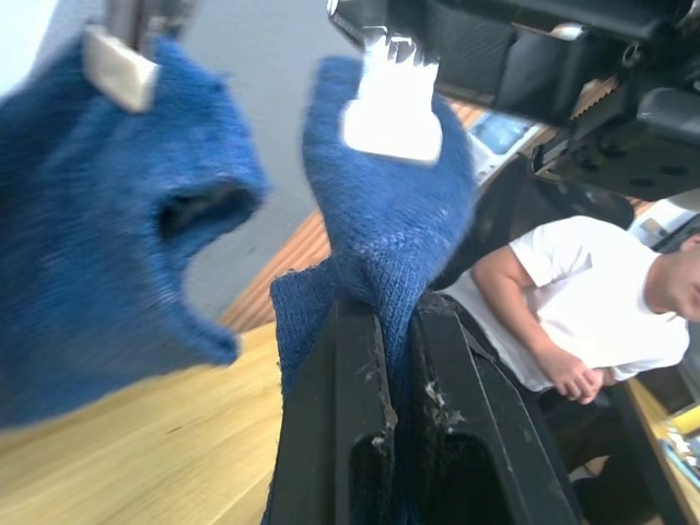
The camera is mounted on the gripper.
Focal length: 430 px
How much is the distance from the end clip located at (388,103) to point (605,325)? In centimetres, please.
104.3 centimetres
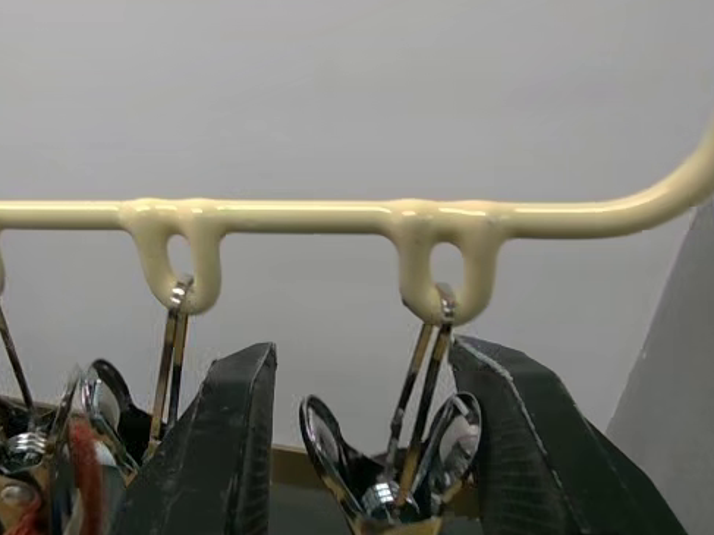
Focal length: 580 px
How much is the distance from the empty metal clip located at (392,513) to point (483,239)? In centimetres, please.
5.0 centimetres
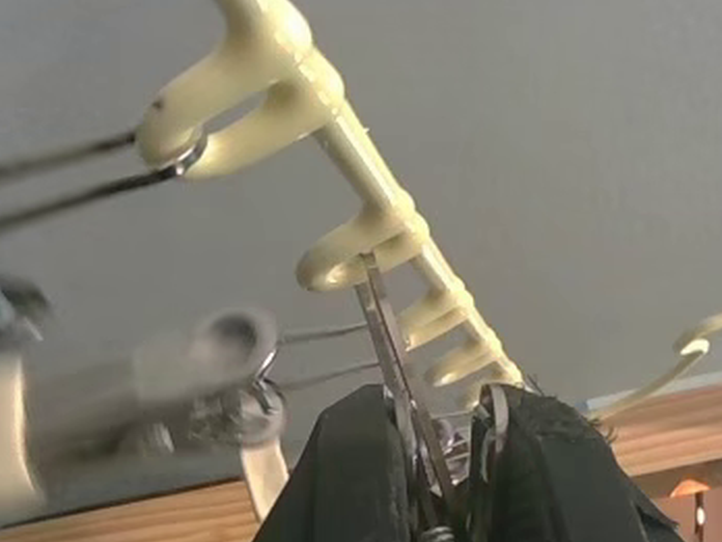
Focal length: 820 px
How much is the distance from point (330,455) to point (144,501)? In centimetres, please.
49.3 centimetres
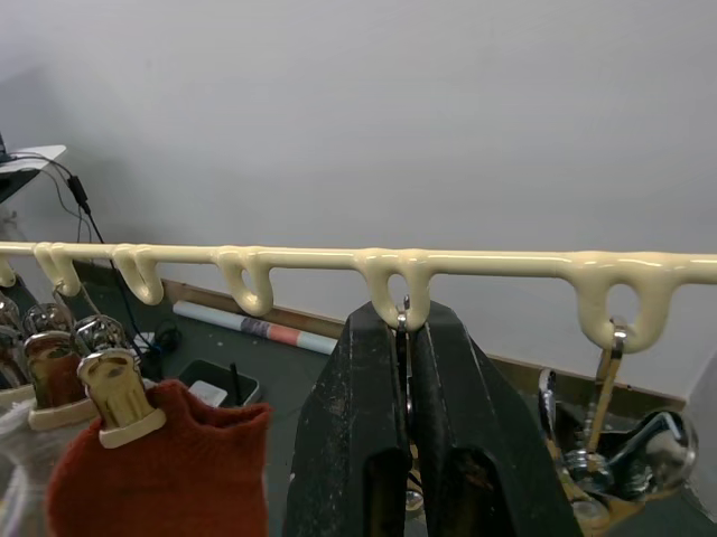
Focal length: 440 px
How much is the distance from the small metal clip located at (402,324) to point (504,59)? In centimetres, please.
74.0 centimetres
